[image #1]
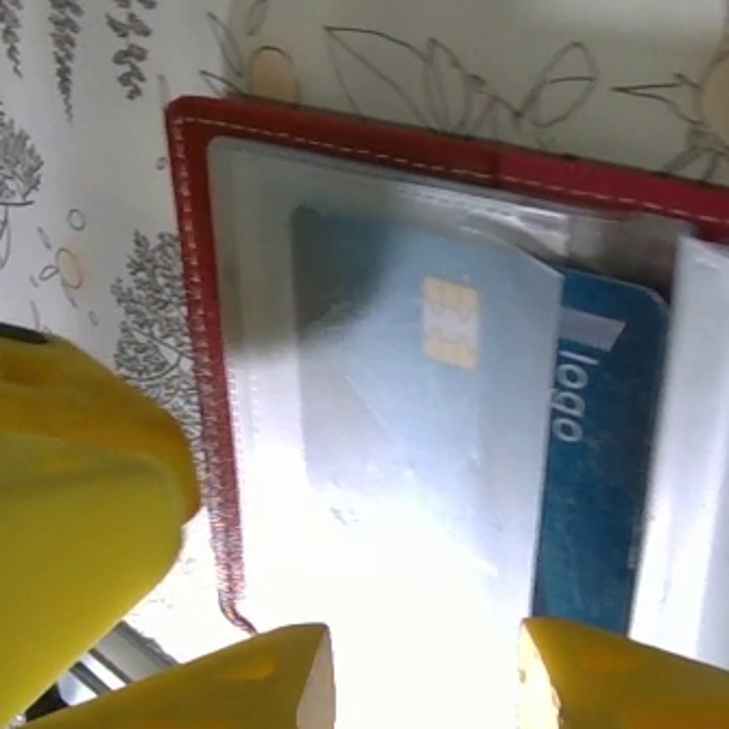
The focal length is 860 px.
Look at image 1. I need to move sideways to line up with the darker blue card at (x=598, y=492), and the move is 0.02 m right.
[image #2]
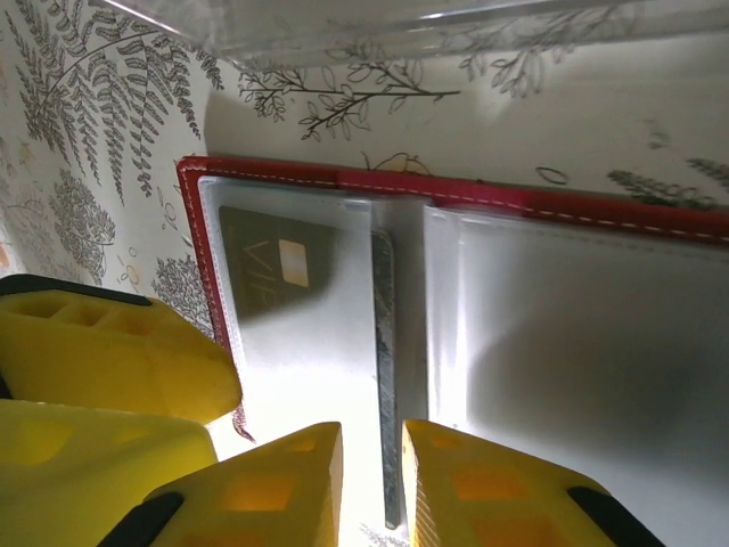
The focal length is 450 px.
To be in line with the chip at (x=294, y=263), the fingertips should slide 0.02 m left.
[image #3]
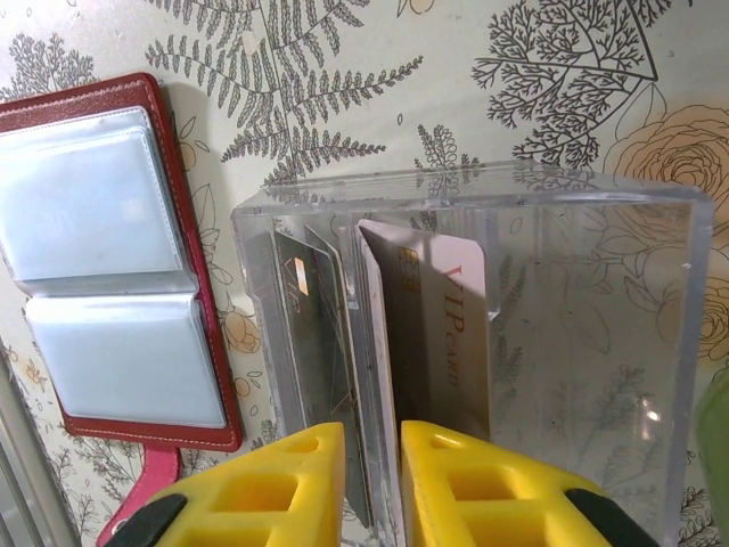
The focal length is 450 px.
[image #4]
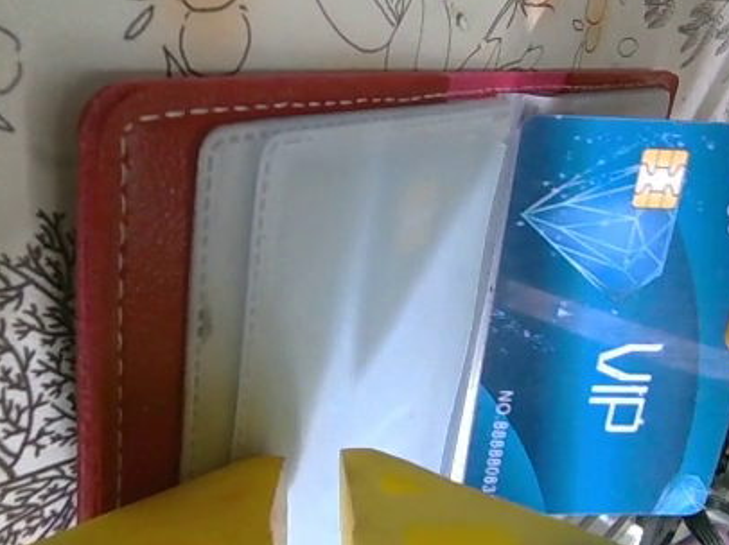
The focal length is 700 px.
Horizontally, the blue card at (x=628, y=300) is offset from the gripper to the right.
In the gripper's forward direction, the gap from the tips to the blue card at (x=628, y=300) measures 0.04 m.
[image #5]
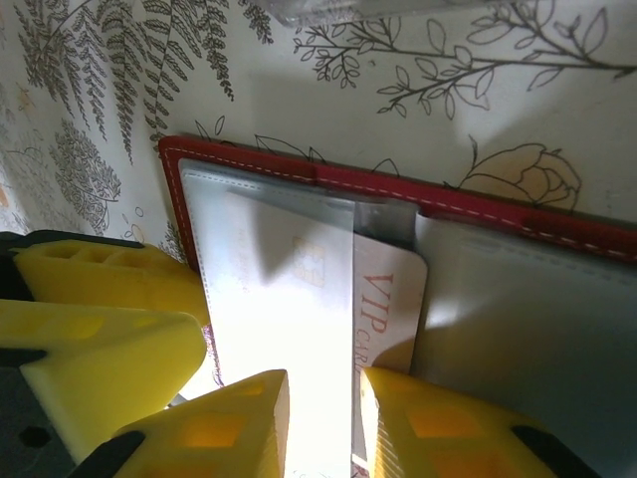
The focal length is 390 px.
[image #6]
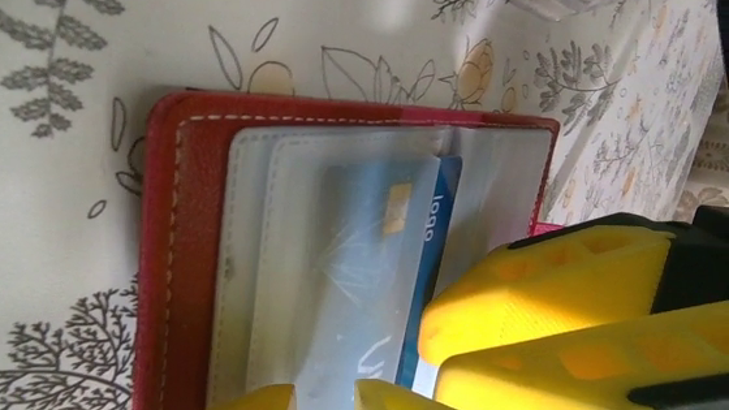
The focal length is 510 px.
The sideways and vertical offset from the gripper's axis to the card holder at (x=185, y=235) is 0.02 m left and 0.04 m up.
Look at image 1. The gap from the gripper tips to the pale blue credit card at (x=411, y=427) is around 0.04 m.
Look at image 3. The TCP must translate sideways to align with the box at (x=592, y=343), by 0.07 m right.
